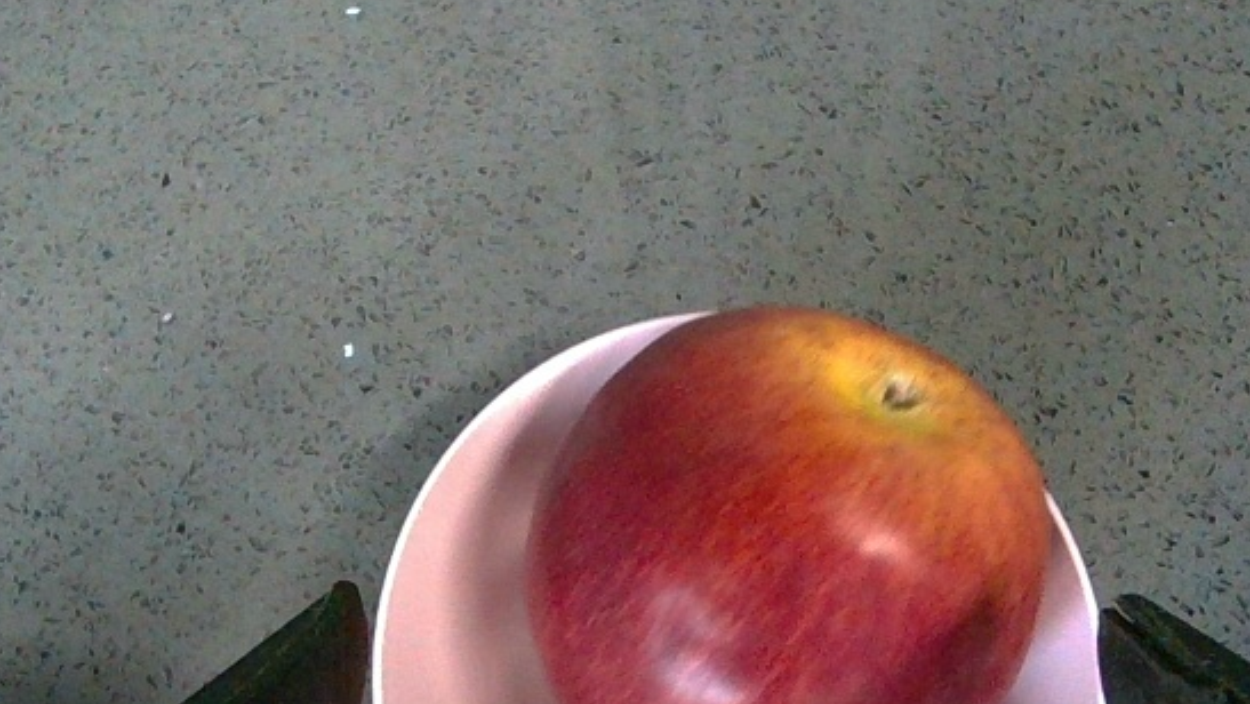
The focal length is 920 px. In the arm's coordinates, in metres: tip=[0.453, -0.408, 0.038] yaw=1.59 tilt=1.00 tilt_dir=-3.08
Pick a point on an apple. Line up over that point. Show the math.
Apple: pixel (794, 563)
Where the gripper would land: (717, 648)
Gap right in the picture ≈ 0.009 m
Gap up in the picture ≈ 0.009 m
Picture right, in the arm's axes = (cos(yaw), sin(yaw)) = (cos(1.59), sin(1.59)) = (-0.019, 1.000)
Picture up, in the arm's axes = (-sin(yaw), cos(yaw)) = (-1.000, -0.019)
Move = gap right × picture right + gap up × picture up = 0.009 × (-0.019, 1.000) + 0.009 × (-1.000, -0.019) = (-0.009, 0.009) m
New position = tip + move = (0.453, -0.408) + (-0.009, 0.009) = (0.444, -0.399) m
Distance to move = √((-0.009)² + 0.009²) = 0.013 m
Lined up already (within 0.02 m)? 0.013 < 0.02, so yes
